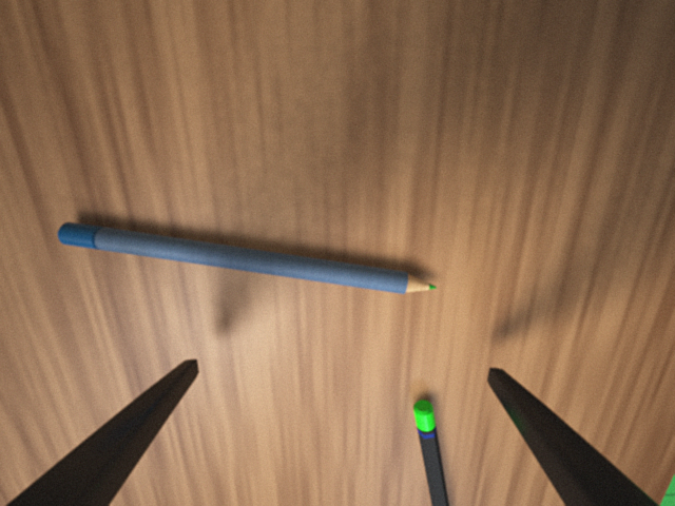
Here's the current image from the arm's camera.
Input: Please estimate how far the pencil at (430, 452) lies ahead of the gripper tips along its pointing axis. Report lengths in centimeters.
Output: 0.7 cm.
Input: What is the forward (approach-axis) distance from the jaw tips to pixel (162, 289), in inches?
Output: 0.4 in.
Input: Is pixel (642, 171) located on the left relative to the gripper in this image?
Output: No.
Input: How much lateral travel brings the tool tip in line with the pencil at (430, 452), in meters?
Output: 0.036 m to the right.
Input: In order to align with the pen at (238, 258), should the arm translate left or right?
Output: Left.
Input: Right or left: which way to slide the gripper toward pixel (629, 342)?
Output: Right.
